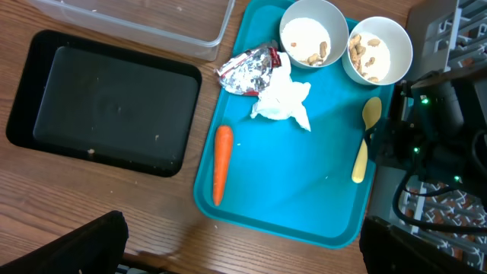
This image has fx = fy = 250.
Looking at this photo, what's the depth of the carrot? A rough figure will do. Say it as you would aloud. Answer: Sixteen inches
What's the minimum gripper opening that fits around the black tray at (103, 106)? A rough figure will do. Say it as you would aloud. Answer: Eleven inches
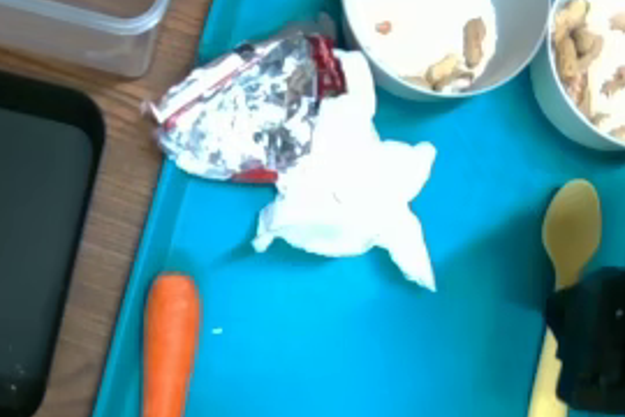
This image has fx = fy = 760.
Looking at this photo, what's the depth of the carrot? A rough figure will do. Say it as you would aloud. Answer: Sixteen inches
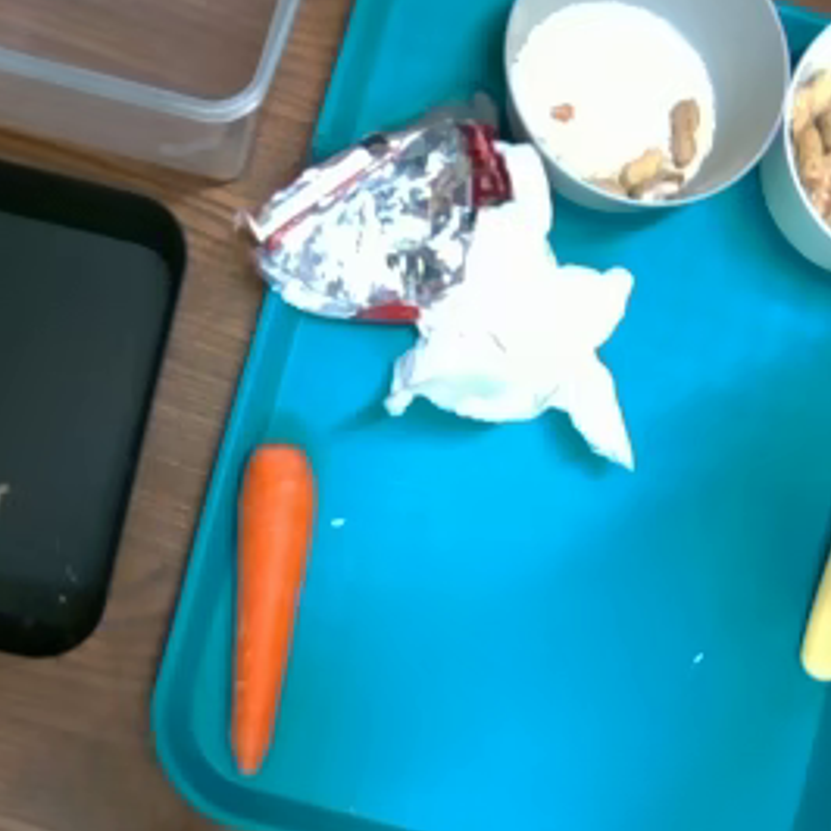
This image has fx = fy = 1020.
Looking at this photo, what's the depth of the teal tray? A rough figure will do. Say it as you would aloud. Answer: Seventeen inches
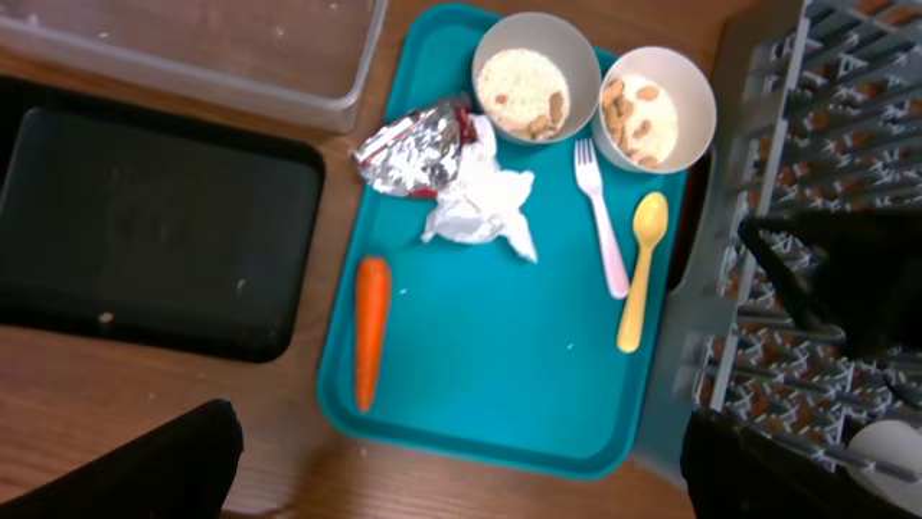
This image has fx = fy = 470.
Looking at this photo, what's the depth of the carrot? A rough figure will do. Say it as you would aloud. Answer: Sixteen inches
